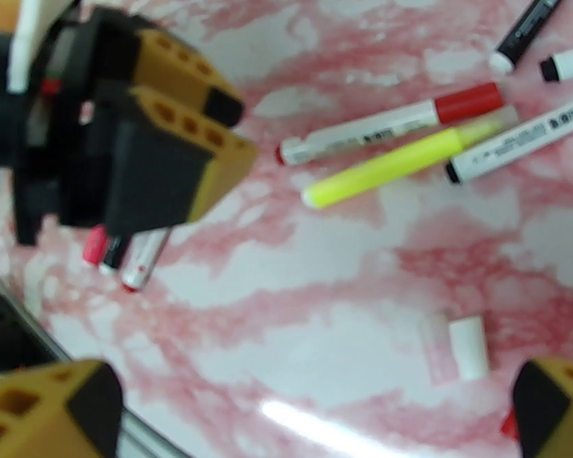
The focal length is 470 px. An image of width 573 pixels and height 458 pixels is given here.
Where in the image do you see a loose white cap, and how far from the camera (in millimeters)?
(468, 349), 203 millimeters

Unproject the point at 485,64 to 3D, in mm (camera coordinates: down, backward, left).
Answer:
(-96, -242, -118)

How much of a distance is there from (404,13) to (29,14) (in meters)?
0.246

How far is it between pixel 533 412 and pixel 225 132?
0.145 metres

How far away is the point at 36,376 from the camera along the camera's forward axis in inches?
3.18

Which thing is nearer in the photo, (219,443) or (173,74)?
(173,74)

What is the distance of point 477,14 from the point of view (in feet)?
0.823

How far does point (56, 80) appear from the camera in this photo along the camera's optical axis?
0.136 meters

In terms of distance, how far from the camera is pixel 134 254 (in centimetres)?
36.5

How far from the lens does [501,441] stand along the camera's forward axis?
0.192 m

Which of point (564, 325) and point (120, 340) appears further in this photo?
point (120, 340)

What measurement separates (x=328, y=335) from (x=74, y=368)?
0.187 meters

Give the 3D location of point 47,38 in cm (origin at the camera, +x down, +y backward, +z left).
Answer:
(-6.9, -14.6, 9.4)

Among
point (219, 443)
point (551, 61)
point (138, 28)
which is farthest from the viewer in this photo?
point (219, 443)

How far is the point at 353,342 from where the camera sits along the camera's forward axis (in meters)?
0.249

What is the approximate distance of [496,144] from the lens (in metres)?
0.215

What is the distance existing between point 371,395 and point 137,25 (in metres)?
0.219

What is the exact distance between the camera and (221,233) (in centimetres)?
31.9
